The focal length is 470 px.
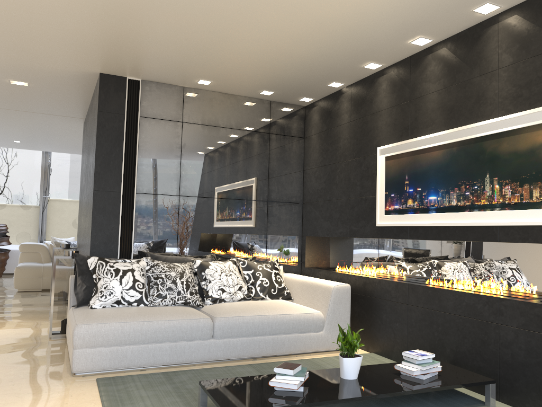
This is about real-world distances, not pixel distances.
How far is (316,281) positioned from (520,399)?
89.2 inches

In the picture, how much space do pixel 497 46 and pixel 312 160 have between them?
2813 mm

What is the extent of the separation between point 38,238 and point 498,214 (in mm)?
11586

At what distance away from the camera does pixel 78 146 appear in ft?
32.5

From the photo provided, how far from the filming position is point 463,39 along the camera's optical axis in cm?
388

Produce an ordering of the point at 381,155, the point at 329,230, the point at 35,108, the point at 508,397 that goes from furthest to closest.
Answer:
the point at 35,108, the point at 329,230, the point at 381,155, the point at 508,397

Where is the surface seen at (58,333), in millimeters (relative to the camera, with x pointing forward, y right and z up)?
(4996, -2262, -1383)

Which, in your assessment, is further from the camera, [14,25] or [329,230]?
[329,230]

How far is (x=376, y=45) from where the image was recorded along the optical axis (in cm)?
424

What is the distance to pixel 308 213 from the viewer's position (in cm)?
606

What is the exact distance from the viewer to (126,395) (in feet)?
10.8

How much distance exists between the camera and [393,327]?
176 inches

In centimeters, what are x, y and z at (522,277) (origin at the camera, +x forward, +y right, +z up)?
(369, 198, -58)

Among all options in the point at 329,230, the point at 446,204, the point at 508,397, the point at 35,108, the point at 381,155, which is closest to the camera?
the point at 508,397

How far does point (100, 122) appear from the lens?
5182mm

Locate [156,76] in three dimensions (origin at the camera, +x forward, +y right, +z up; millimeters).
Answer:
(5279, -1283, 1426)

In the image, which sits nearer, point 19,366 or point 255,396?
point 255,396

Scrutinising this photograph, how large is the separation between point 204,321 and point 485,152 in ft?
8.91

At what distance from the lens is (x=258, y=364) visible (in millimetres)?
4186

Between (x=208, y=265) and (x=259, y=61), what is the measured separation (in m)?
2.17

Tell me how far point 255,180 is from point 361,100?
1.66m

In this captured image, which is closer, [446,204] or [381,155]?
[446,204]

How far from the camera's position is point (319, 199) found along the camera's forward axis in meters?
5.82
